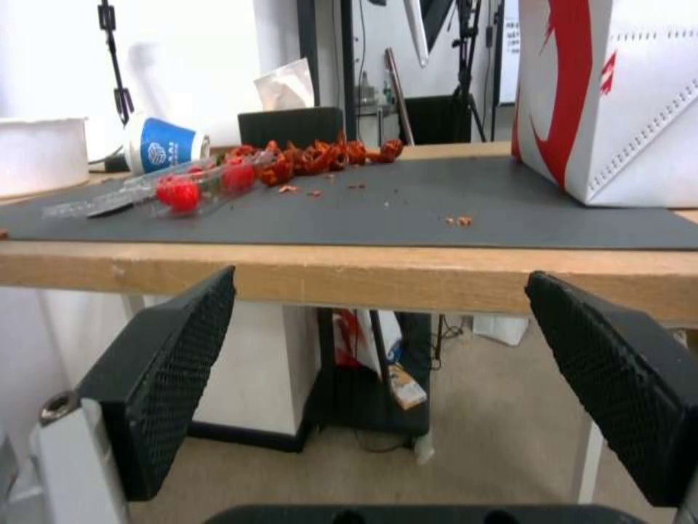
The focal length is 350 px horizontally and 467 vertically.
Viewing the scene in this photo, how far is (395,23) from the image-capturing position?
100.80 inches

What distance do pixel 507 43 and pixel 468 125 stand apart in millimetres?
516

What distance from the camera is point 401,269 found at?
0.217 meters

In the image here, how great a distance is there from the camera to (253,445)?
121.5cm

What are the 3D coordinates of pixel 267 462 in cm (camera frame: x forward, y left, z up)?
(115.7, 25.8, -49.8)

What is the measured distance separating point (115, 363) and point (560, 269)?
0.208 m

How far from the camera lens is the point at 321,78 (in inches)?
43.57

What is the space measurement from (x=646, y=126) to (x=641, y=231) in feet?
0.246

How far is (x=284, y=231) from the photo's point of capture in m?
0.296

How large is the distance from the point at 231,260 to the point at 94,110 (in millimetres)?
1062

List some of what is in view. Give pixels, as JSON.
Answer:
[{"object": "clear wrap", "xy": [182, 191]}]

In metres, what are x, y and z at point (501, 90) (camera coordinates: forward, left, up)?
(2.259, -1.002, 0.825)

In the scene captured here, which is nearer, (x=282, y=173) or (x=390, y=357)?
(x=282, y=173)

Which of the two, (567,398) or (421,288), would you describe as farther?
(567,398)

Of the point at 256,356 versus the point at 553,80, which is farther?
the point at 256,356

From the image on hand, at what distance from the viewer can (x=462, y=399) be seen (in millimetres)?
1315

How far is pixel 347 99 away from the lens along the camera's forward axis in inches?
58.06

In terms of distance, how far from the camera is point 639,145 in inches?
10.46
